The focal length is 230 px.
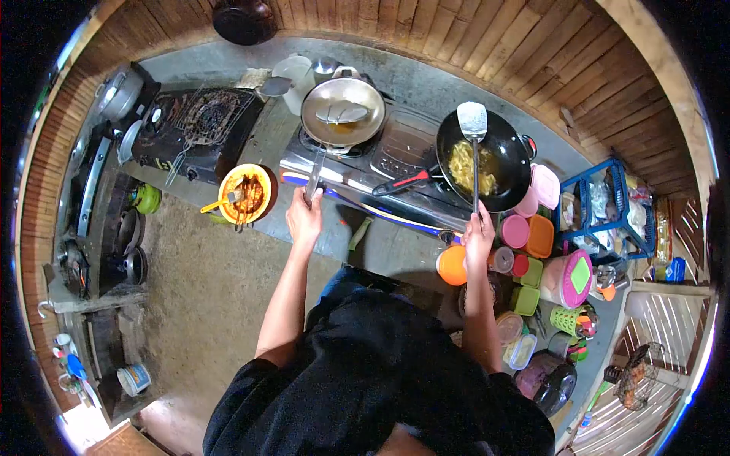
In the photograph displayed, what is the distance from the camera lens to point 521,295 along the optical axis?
0.712m

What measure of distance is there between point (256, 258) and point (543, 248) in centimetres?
154.7

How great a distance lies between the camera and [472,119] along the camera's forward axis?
1.579ft

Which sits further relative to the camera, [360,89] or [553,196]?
[553,196]

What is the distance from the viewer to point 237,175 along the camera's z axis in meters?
0.726

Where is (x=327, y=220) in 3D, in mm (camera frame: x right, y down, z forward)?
(-134, -54, 761)

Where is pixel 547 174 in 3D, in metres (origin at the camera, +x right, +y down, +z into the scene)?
(0.711, -0.250, 0.702)

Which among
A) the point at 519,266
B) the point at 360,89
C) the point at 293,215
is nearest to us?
the point at 293,215

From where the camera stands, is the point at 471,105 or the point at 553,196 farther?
the point at 553,196

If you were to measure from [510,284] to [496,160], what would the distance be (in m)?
0.445

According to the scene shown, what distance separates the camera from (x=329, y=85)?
1.868 feet

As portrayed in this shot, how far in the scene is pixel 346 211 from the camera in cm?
76.2

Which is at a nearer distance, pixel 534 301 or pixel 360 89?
pixel 360 89

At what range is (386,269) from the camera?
30.49 inches

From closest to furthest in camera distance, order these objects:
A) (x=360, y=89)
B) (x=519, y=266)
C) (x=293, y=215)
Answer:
(x=293, y=215) < (x=360, y=89) < (x=519, y=266)

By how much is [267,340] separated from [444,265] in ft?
1.785

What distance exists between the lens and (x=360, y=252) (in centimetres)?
75.8

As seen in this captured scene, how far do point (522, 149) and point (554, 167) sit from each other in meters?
0.299

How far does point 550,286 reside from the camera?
666 mm

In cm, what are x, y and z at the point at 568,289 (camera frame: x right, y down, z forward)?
(70.6, 18.4, 57.9)

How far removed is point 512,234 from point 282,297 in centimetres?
71.1

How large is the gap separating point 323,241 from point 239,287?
1005 mm

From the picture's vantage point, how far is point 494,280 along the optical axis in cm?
75.7
